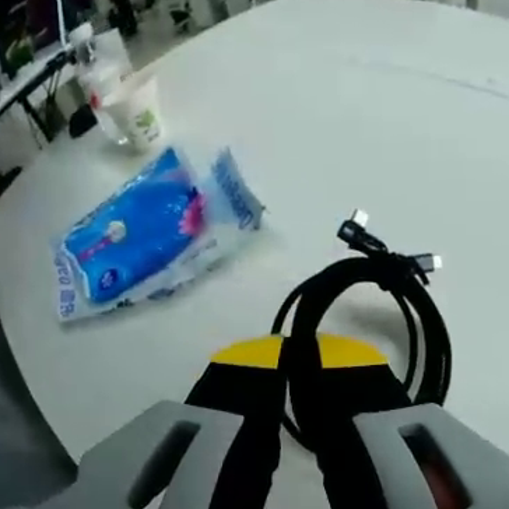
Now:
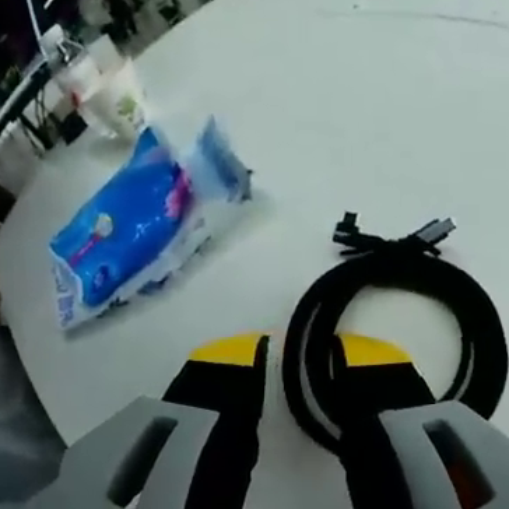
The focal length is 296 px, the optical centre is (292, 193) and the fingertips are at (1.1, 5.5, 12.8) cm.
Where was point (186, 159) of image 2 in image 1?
[202, 183]
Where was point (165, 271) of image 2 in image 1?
[176, 282]
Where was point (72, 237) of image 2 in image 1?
[84, 237]
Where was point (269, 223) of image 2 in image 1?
[276, 251]
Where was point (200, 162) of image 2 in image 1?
[215, 189]
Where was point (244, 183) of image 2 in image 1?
[256, 216]
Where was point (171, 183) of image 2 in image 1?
[185, 203]
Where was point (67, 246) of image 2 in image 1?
[79, 245]
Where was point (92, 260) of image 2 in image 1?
[102, 261]
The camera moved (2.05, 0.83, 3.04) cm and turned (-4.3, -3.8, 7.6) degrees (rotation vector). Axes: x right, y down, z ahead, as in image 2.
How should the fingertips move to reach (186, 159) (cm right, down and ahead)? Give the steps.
Match in image 1: (202, 183)
Lens distortion: small
Without the rotation = (202, 183) rotated by (4.3, 3.8, -7.6) degrees = (221, 172)
Shift in x = 221 - 186 = 35 px
Pixels from centre = 221 - 292 = -71 px
Depth = (focal length * move right - pixels from centre * move ahead) / shift = (296 * 2.05 - (-71) * 3.04) / 35 = (606.8 - (-215.84)) / 35 = 822.64 / 35 = 23.5 cm
Right of the camera ≈ -8.9 cm
Down from the camera ≈ -2.9 cm
From the fingertips = (right, down, depth) - fingertips = (-8.9, -2.9, 23.5) - (1.1, 5.5, 12.8) = (-10.0, -8.4, 10.7) cm
Between the fingers? no
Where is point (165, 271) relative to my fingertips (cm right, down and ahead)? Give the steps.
Match in image 1: (176, 282)
Lens distortion: significant, but it mostly cancels in the depth
Without the rotation = (176, 282) rotated by (4.3, 3.8, -7.6) degrees = (211, 269)
Shift in x = 211 - 165 = 46 px
Pixels from centre = 211 - 292 = -81 px
Depth = (focal length * move right - pixels from centre * move ahead) / shift = (296 * 2.05 - (-81) * 3.04) / 46 = (606.8 - (-246.24)) / 46 = 853.04 / 46 = 18.5 cm
Right of the camera ≈ -8.7 cm
Down from the camera ≈ 5.4 cm
From the fingertips = (right, down, depth) - fingertips = (-8.7, 5.4, 18.5) - (1.1, 5.5, 12.8) = (-9.8, -0.1, 5.7) cm
Between the fingers? no
